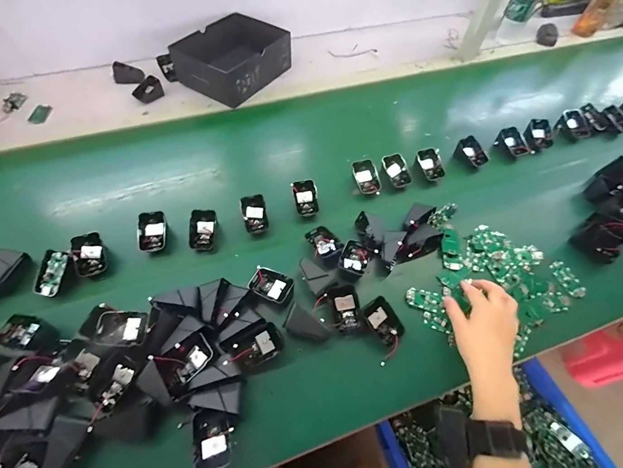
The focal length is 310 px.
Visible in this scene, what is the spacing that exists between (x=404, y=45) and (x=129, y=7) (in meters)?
0.860

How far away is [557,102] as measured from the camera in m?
0.975

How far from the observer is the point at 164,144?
68.3 cm

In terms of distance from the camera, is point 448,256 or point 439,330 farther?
point 448,256

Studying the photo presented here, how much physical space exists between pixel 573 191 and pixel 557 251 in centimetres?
15.6

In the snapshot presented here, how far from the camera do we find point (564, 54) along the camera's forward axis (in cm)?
100.9

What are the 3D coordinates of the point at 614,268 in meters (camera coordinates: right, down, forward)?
(0.628, 0.071, 0.637)

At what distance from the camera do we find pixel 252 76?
742mm

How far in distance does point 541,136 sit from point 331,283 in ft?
2.028

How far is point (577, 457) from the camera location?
61.4 centimetres

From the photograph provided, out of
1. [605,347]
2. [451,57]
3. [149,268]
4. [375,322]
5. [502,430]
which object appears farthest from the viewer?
[605,347]

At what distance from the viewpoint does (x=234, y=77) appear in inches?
27.54

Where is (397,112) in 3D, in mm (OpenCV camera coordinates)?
(212, -300, 759)

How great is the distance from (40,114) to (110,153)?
226mm

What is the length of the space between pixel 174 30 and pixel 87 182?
0.698 meters

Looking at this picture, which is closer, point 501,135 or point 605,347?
point 501,135

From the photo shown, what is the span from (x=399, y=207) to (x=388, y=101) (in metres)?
0.333

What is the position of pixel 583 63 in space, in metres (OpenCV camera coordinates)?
(0.911, -0.570, 1.032)

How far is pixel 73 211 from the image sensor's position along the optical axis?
73.2 cm

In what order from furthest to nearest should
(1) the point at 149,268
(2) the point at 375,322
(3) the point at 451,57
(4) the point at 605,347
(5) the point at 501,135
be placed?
(4) the point at 605,347
(3) the point at 451,57
(5) the point at 501,135
(1) the point at 149,268
(2) the point at 375,322

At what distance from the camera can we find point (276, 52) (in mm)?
764

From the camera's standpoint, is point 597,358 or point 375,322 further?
point 597,358

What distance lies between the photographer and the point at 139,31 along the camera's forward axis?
1026mm
